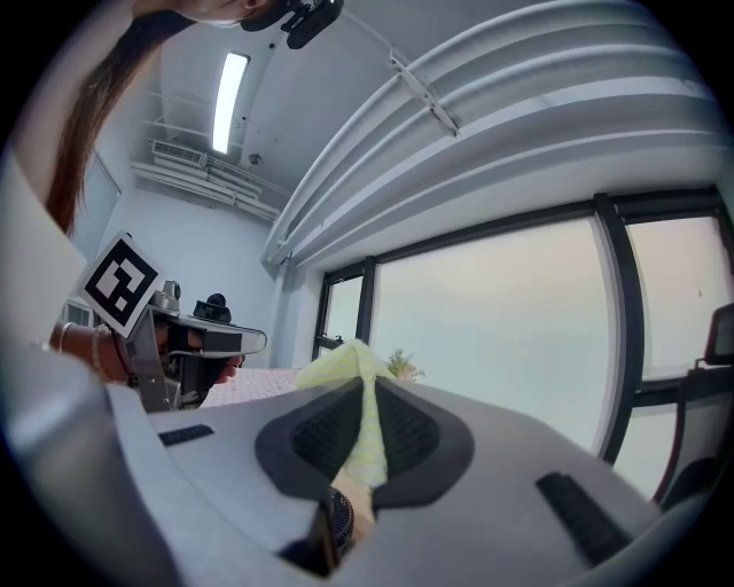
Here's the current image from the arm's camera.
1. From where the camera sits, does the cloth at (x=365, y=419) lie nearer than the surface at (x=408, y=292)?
yes
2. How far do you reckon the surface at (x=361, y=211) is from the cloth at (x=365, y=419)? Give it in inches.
approx. 56.8 in
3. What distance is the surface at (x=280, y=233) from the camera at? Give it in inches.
approx. 70.2 in
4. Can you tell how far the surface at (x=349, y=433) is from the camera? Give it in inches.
approx. 3.3 in
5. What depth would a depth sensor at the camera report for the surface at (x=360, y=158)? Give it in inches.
approx. 33.6 in
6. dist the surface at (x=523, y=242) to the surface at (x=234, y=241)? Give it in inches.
approx. 140.0 in
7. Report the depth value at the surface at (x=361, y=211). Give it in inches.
approx. 52.4 in
